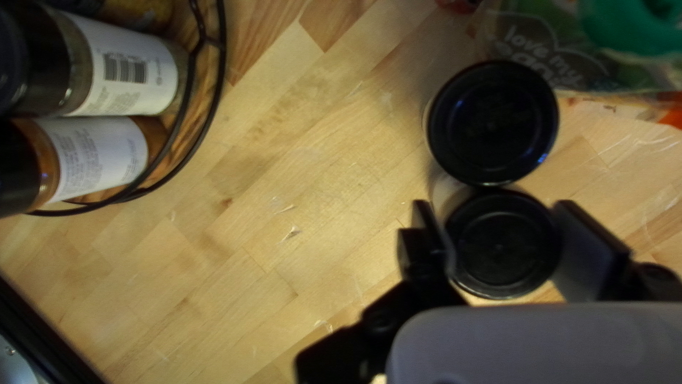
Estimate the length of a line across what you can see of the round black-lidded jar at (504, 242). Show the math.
True span ~ 4.3 cm
Edge pixels: (495, 190), (514, 297)
Apparent span = sqrt((514 - 495)**2 + (297 - 190)**2) = 109 px
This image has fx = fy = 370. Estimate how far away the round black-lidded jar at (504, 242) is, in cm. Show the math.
Depth = focal length * true span / apparent span = 370 * 4.3 / 109 = 14.6 cm
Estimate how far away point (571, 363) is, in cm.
6.8
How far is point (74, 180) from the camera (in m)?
0.178
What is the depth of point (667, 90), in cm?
12.0
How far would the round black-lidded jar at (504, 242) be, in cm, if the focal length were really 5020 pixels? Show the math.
Depth = focal length * true span / apparent span = 5020 * 4.3 / 109 = 198.0 cm
